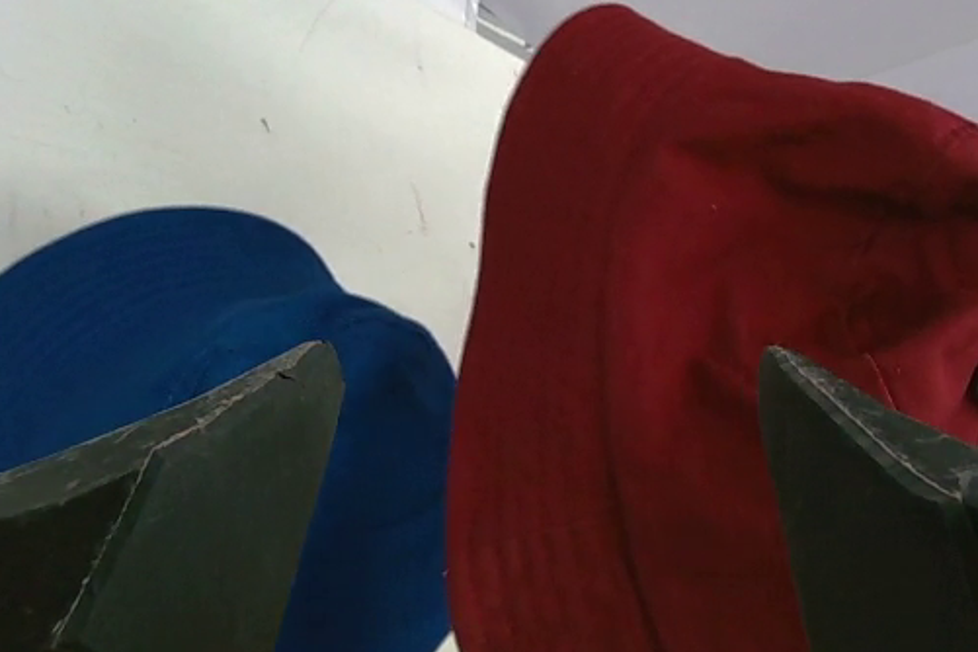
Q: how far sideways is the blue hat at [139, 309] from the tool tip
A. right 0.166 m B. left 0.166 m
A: B
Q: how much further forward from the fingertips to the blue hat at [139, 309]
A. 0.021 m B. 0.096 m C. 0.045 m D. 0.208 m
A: B
